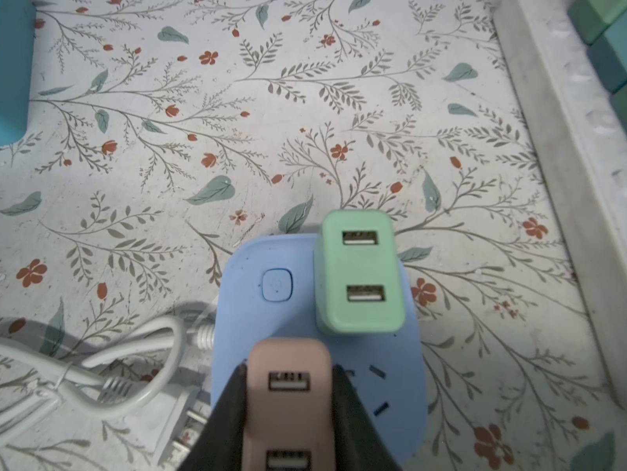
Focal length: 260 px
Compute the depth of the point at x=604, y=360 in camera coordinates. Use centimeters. roughly 16.4 centimeters
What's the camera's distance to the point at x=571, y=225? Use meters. roughly 0.181 meters
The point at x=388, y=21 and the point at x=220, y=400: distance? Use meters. roughly 0.307 meters
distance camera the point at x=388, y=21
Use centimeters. roughly 25.1 centimeters
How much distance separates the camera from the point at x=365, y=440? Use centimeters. roughly 6.4 centimeters
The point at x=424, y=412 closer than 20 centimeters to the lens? yes
